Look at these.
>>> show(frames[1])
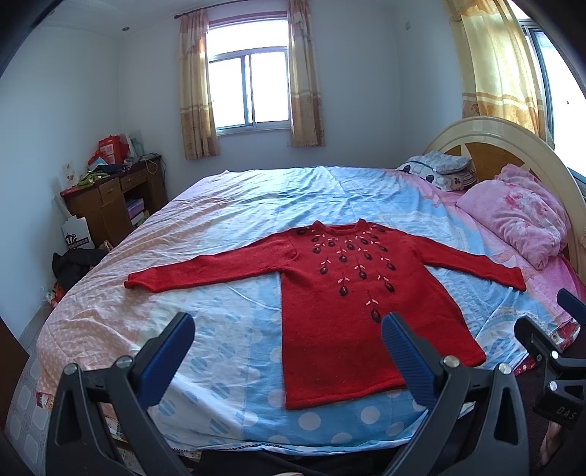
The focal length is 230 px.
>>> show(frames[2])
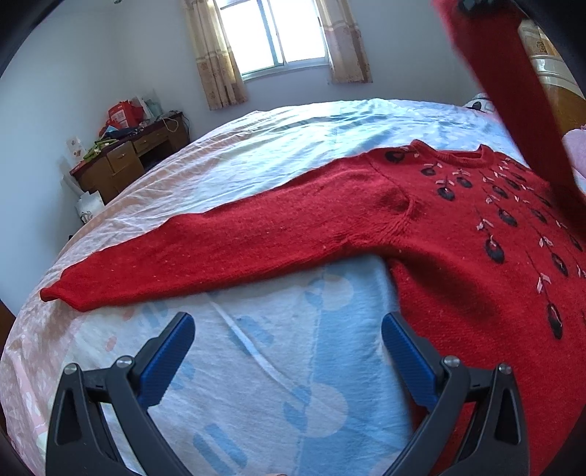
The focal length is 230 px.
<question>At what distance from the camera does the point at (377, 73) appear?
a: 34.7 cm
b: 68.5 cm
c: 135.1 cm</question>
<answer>c: 135.1 cm</answer>
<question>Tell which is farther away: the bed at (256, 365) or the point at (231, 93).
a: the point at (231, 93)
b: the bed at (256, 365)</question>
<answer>a: the point at (231, 93)</answer>
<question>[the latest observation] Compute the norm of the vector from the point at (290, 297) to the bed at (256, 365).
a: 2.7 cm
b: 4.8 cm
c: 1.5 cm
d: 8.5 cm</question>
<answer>b: 4.8 cm</answer>
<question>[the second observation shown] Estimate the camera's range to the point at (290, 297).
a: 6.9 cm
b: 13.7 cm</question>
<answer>b: 13.7 cm</answer>
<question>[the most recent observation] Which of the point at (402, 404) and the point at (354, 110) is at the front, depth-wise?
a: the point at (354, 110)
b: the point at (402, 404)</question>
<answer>b: the point at (402, 404)</answer>
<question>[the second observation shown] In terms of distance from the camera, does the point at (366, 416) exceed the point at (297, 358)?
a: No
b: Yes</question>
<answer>a: No</answer>
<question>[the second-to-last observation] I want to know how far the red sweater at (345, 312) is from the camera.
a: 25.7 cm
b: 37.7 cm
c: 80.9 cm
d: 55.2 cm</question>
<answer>b: 37.7 cm</answer>
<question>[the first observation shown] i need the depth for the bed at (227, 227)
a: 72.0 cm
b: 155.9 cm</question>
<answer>a: 72.0 cm</answer>
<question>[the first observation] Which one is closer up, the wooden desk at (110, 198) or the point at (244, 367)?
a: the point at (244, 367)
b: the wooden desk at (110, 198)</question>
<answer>a: the point at (244, 367)</answer>
